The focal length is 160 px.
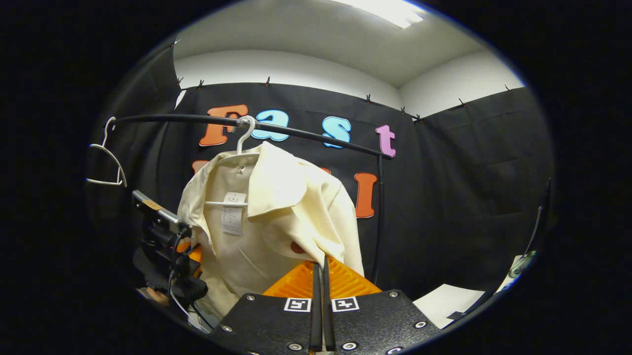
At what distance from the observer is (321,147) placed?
0.997 m

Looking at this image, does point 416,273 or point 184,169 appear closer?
point 184,169

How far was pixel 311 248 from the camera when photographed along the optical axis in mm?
130

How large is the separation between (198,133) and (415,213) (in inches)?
68.68

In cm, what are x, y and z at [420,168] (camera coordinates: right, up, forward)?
(92.6, 12.6, 119.1)

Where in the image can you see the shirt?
(276,217)

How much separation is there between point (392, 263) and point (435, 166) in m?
0.985

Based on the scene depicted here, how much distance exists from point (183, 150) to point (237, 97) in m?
0.552

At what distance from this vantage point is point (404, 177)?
112.0cm

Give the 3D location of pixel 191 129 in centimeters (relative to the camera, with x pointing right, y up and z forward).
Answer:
(-80.4, 37.4, 72.5)

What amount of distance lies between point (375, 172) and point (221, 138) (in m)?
1.055

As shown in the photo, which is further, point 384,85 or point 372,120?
point 384,85

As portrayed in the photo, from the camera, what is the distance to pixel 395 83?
215.7cm

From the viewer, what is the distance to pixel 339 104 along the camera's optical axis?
3.482 ft

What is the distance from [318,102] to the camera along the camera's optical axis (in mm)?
1016

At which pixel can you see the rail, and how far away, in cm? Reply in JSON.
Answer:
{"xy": [305, 134], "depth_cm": 39.1}

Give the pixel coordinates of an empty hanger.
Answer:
(106, 158)

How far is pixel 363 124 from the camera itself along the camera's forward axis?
1.081 meters

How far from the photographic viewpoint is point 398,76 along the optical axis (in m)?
1.935
